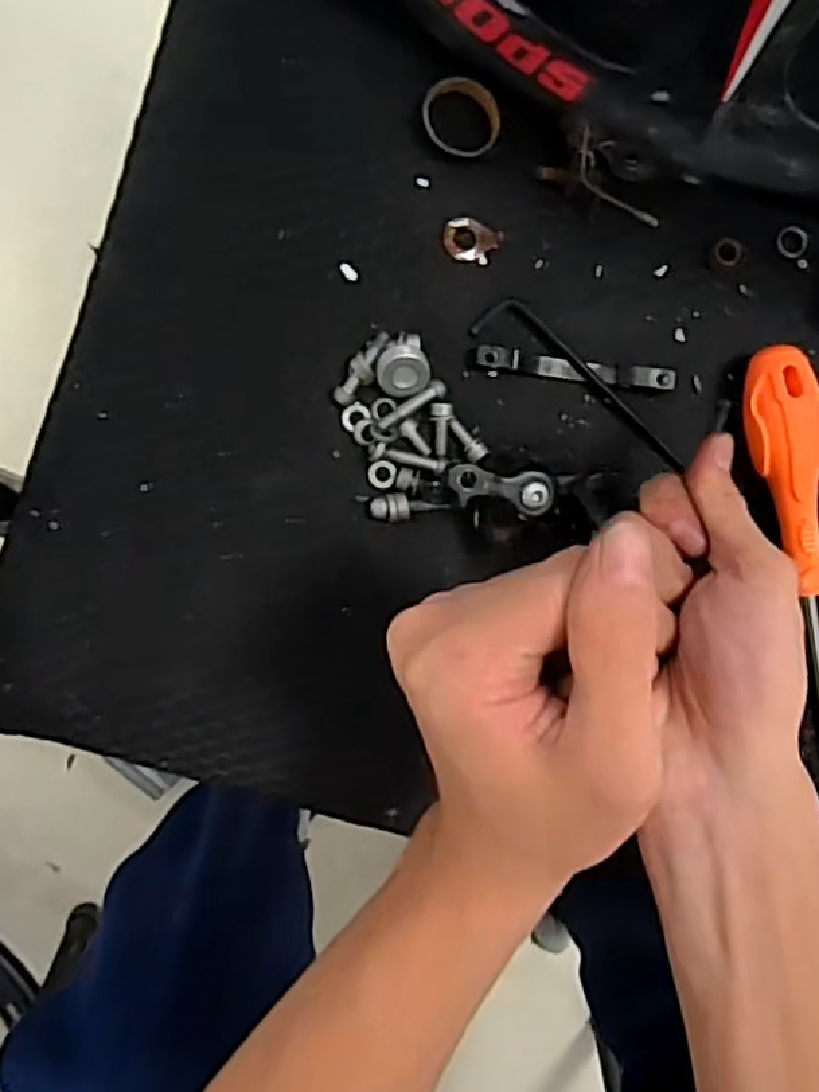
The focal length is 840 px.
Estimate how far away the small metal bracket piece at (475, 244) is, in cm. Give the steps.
Opposite edges: (441, 238), (503, 238)
Physical size: about 2.6 cm
Apparent size = 503 - 441 = 62 px
Depth = focal length * physical size / apparent size = 840 * 2.6 / 62 = 35.2 cm
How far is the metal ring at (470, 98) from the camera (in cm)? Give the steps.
Opposite edges: (460, 75), (460, 160)
Physical size: about 3.5 cm
Apparent size = 160 - 75 = 85 px
Depth = focal length * physical size / apparent size = 840 * 3.5 / 85 = 34.6 cm
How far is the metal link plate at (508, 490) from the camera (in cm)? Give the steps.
Opposite edges: (447, 486), (555, 497)
Physical size: about 4.1 cm
Apparent size = sqrt((555 - 447)^2 + (497 - 486)^2) = 109 px
Depth = focal length * physical size / apparent size = 840 * 4.1 / 109 = 31.6 cm
